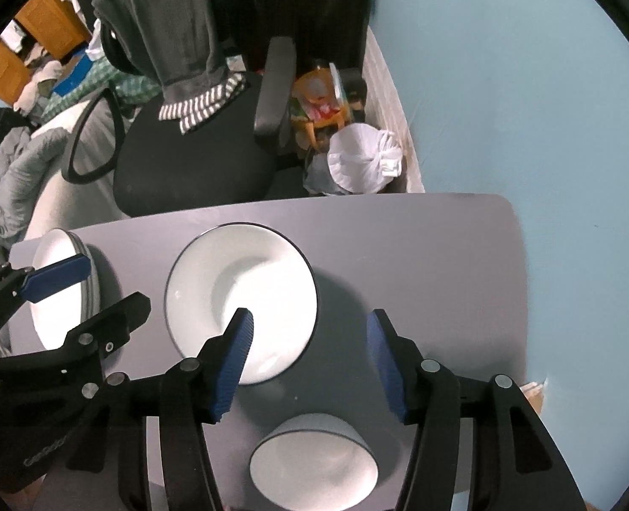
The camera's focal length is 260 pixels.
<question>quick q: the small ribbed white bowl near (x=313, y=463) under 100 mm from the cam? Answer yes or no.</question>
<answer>No.</answer>
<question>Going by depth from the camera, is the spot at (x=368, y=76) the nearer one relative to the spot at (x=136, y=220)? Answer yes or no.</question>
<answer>No.</answer>
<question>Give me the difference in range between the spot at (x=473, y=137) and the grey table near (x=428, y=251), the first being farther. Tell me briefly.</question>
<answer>It's 65 mm farther away.</answer>
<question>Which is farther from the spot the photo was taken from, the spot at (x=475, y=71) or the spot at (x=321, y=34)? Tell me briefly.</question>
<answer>The farther one is the spot at (x=321, y=34).</answer>
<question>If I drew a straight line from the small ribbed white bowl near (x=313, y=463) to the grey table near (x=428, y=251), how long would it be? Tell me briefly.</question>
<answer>Around 260 mm, point to point.</answer>
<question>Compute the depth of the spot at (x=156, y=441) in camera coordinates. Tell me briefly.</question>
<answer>I'd estimate 232 mm.</answer>
